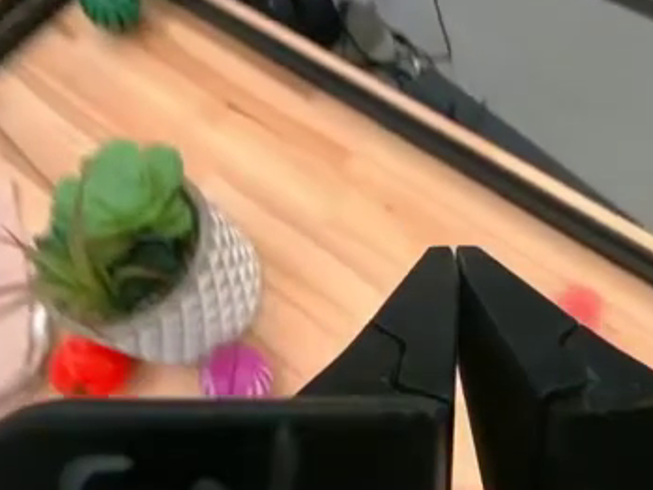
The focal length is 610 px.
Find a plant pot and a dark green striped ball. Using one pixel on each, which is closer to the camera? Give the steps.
Plant pot: pixel (203, 315), depth ≈ 44.6 cm
Dark green striped ball: pixel (111, 0), depth ≈ 68.8 cm
Depths: 44.6 < 68.8
Closer: plant pot
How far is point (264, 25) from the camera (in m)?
0.670
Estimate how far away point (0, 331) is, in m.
0.537
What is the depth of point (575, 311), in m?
0.487
